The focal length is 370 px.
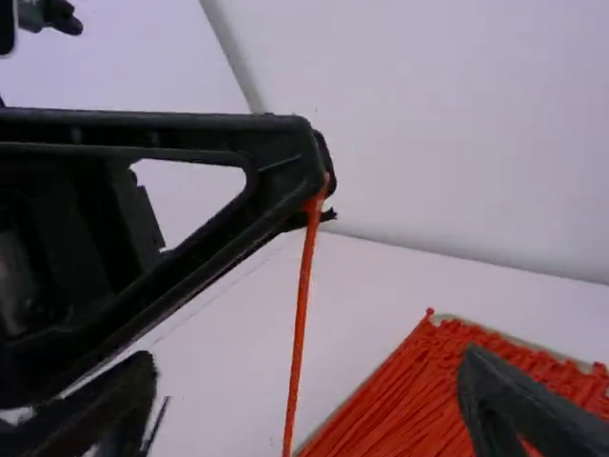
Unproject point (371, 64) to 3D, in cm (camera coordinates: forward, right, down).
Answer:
(55.6, 9.8, -25.2)

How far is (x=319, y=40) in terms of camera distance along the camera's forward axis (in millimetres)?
608

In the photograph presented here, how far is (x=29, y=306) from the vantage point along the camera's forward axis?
7.4 cm

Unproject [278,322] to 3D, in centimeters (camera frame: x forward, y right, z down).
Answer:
(64.5, -4.7, 15.4)

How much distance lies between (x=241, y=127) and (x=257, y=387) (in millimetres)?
517

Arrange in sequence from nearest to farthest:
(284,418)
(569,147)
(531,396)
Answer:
1. (531,396)
2. (569,147)
3. (284,418)

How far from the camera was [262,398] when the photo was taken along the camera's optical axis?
504 millimetres

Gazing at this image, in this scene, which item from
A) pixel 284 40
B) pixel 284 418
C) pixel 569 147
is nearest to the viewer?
pixel 569 147

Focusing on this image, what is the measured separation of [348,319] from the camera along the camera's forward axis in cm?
57.7

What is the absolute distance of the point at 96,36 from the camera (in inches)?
25.57

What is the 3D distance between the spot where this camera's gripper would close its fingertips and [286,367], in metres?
0.473

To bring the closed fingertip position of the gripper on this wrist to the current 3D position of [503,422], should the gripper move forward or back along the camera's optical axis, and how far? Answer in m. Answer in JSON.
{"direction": "back", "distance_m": 0.021}

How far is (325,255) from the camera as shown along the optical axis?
78.9 centimetres

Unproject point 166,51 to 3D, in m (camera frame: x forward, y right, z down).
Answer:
(0.716, -0.270, -0.350)

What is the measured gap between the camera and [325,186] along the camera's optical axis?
70 mm

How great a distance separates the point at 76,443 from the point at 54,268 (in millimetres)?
34

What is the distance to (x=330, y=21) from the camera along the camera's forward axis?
1.869 feet

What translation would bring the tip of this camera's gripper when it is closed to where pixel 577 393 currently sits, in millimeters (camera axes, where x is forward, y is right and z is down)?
(235, 242, 109)

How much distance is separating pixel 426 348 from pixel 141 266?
417 mm

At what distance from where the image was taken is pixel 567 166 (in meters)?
0.420

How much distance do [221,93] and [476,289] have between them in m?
0.621

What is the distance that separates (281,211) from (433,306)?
0.504 metres

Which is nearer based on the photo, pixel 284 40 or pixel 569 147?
pixel 569 147

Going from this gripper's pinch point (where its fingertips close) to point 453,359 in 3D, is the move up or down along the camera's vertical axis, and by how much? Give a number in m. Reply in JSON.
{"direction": "down", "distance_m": 0.108}

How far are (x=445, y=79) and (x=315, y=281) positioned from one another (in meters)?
0.410

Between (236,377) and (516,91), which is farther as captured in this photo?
(236,377)

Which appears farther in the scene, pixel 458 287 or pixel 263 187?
pixel 458 287
